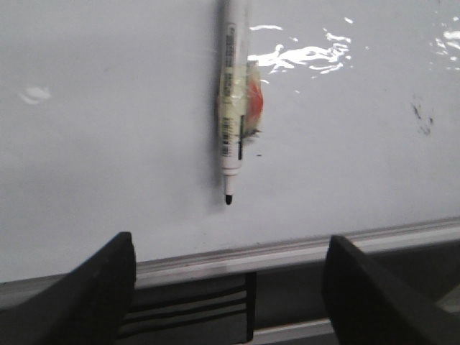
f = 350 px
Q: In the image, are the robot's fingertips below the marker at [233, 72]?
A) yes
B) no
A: A
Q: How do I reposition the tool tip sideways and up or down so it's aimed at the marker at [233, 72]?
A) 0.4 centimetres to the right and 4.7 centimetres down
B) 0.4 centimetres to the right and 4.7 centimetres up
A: B
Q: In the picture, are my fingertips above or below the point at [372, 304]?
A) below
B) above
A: B
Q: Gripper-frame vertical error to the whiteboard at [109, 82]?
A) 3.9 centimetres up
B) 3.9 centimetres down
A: A
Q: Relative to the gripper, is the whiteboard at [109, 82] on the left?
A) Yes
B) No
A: A
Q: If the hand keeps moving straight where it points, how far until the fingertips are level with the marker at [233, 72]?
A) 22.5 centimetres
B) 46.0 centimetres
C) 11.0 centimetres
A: C
